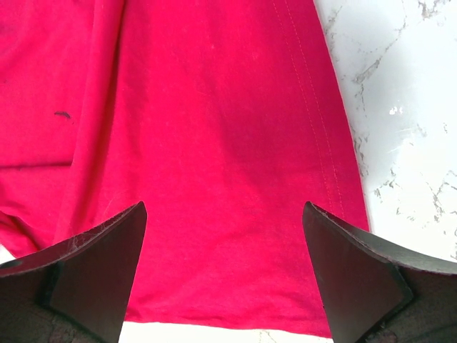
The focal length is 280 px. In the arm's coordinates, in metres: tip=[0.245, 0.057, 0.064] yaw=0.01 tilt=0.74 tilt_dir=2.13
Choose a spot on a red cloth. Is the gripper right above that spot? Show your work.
Red cloth: at (197, 108)
Spot straight below the gripper: (254, 186)
Offset right in the image ~ -0.043 m
Offset up in the image ~ 0.051 m
Image right, in the arm's axes = (cos(yaw), sin(yaw)) = (cos(0.01), sin(0.01)) = (1.000, 0.010)
Image up, in the arm's axes = (-sin(yaw), cos(yaw)) = (-0.010, 1.000)
Move = offset right * image right + offset up * image up = -0.043 * (1.000, 0.010) + 0.051 * (-0.010, 1.000) = (-0.044, 0.051) m
Goal = tip + move = (0.245, 0.057) + (-0.044, 0.051) = (0.201, 0.108) m
Length of the move = sqrt((-0.044)**2 + 0.051**2) = 0.067 m
Lined up (within 0.02 m)? 0.067 >= 0.02, so no
